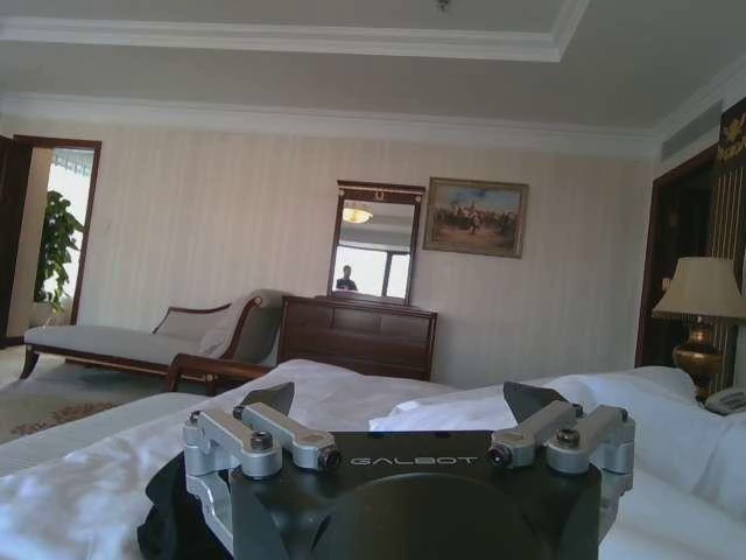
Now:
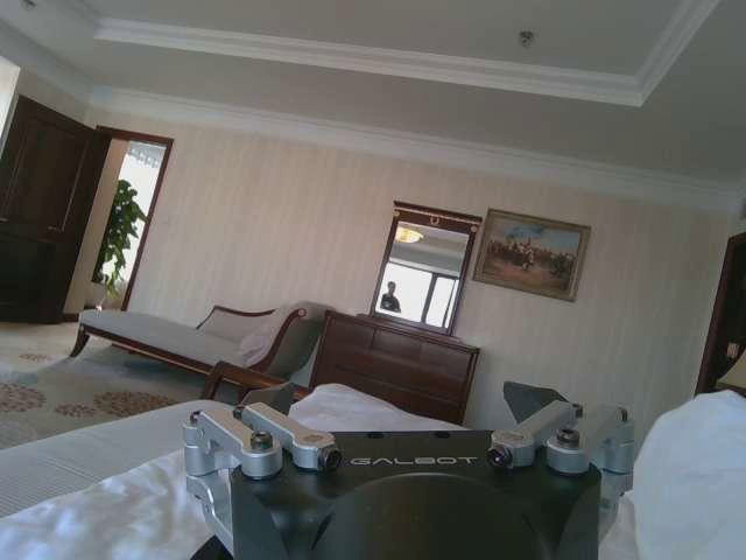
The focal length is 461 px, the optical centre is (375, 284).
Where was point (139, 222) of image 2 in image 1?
[77, 233]
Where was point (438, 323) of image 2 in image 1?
[395, 295]
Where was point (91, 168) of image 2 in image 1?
[15, 181]
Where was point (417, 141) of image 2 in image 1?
[353, 119]
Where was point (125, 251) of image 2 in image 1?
[66, 265]
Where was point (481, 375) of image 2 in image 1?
[442, 338]
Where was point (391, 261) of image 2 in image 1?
[342, 244]
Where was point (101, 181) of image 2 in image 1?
[28, 195]
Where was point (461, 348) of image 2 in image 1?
[419, 315]
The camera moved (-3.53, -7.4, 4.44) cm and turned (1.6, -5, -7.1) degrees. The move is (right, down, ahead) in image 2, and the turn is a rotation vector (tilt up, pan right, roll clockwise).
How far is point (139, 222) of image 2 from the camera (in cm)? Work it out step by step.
Match in image 1: (77, 233)
Lens distortion: small
Without the rotation = (77, 233) rotated by (-1.6, 5, 7.1) degrees = (139, 216)
Parallax in y = 216 − 222 = -6 px, too small to triangulate
Depth by eye ≈ 477.8 cm
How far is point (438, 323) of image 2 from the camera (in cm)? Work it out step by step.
Match in image 1: (395, 295)
Lens distortion: small
Without the rotation = (395, 295) rotated by (-1.6, 5, 7.1) degrees = (433, 313)
Parallax in y = 313 − 323 = -10 px
Pixels from centre = 313 − 284 = 29 px
Depth = (focal length × move down − pixels from centre × move ahead) / parallax = (461 × (-7.4) − 29 × 4.44) / (-10) = (-3411.4 − 128.76) / (-10) = -3540.16 / (-10) = 354.0 cm
